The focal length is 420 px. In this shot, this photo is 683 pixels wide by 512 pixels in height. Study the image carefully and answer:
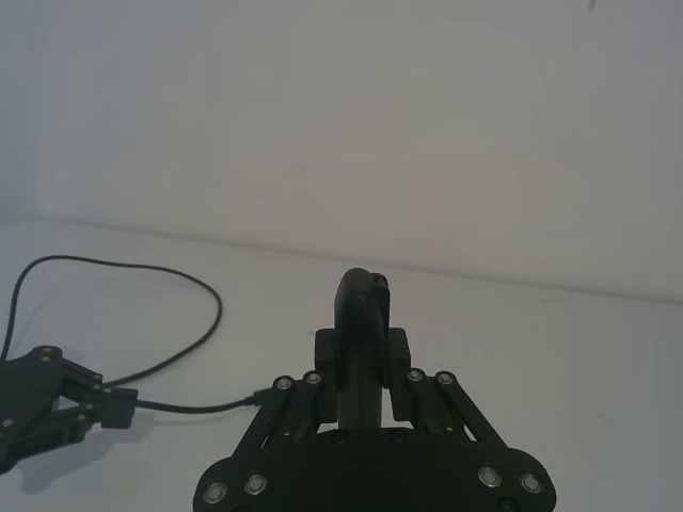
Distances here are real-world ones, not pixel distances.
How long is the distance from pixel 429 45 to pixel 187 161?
0.313m

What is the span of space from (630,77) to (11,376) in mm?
532

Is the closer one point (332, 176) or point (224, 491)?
point (224, 491)

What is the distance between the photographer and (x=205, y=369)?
0.362m

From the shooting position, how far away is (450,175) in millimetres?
461

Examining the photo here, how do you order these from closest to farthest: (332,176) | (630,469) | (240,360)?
(630,469)
(240,360)
(332,176)

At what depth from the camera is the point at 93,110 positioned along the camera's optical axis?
50.9 centimetres

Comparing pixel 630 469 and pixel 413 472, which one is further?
pixel 630 469

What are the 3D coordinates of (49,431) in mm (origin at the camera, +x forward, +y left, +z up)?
(235, 166, -99)

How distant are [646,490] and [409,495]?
0.927 feet

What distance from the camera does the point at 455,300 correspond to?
452mm

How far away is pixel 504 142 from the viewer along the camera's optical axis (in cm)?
43.2

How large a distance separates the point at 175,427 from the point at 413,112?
0.363 meters

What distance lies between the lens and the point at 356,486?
97 mm

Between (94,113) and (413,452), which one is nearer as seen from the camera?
(413,452)

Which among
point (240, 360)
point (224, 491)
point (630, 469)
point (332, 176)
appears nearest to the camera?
point (224, 491)

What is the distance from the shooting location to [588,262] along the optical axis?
18.87 inches

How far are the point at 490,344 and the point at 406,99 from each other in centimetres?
25.8

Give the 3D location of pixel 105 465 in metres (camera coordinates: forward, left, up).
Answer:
(0.285, 0.164, -0.144)

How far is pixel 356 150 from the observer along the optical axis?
46.9cm

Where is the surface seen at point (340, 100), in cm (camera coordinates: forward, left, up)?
(44.4, 0.3, 16.5)

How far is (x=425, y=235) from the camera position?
1.655ft

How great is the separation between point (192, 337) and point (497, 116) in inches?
14.59
